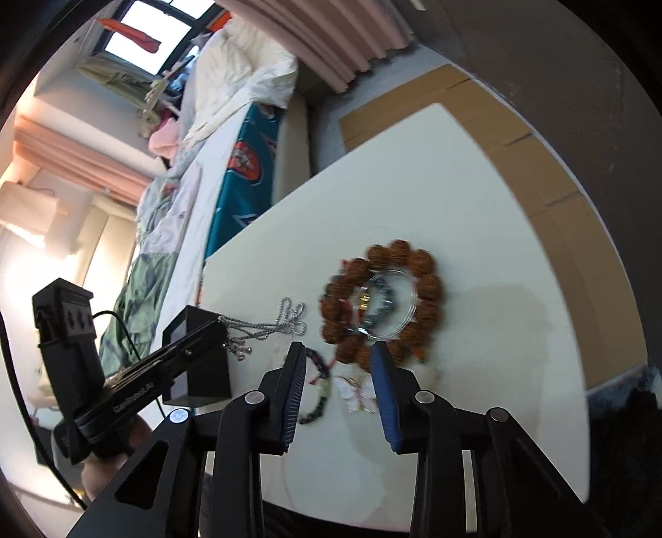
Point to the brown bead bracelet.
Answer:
[429, 287]

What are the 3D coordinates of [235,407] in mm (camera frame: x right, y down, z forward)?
(-32, 39, 71)

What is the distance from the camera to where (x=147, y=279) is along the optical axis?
0.591 m

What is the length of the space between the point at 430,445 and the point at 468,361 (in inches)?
3.90

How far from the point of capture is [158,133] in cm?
126.2

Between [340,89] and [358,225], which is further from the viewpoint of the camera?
[340,89]

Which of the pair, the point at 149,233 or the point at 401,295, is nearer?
the point at 401,295

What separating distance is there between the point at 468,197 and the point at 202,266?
456 millimetres

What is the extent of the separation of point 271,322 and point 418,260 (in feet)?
0.548

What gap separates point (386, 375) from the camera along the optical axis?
91 mm

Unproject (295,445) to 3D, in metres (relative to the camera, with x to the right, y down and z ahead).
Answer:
(-0.035, 0.142, 0.193)

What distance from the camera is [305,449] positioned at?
185mm

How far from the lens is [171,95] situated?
136.1 cm

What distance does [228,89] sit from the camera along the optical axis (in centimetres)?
89.1

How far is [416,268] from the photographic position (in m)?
0.161

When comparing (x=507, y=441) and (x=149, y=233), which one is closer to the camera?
(x=507, y=441)

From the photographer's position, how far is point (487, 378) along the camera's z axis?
124 mm

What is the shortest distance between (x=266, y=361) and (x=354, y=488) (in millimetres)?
151
